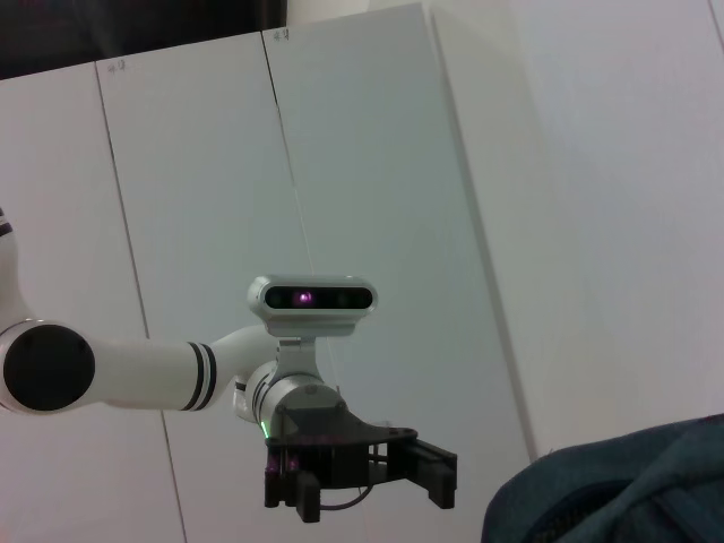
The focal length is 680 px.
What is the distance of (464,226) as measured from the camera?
61.16 inches

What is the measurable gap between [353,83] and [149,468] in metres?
0.967

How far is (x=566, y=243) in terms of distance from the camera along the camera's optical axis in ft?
3.552

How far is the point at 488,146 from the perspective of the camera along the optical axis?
1.349 meters

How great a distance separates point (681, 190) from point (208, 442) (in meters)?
1.067

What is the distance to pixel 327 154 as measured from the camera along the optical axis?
1.572 metres

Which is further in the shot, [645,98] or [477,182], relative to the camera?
[477,182]

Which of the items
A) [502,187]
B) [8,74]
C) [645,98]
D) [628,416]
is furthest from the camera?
[8,74]

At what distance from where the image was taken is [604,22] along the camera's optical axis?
0.839 meters

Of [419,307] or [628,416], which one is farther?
[419,307]

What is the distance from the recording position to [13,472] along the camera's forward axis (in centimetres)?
140.2

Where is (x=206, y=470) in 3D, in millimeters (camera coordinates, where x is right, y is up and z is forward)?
(-341, -409, 1438)

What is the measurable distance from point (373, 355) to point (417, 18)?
2.683 feet

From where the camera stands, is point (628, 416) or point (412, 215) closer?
point (628, 416)

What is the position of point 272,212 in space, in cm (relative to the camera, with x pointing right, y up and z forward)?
(-22.0, 14.0, 153.8)

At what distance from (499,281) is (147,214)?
0.782 m

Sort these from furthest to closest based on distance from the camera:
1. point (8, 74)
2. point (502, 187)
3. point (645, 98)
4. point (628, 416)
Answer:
1. point (8, 74)
2. point (502, 187)
3. point (628, 416)
4. point (645, 98)

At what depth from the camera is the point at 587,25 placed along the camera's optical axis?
88.0 cm

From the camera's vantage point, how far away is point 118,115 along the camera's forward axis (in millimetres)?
1564

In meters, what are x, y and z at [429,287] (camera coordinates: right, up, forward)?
(0.133, -0.031, 1.532)

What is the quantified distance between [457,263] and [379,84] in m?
0.463

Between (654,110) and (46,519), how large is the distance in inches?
52.46

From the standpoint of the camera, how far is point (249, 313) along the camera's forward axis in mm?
1490
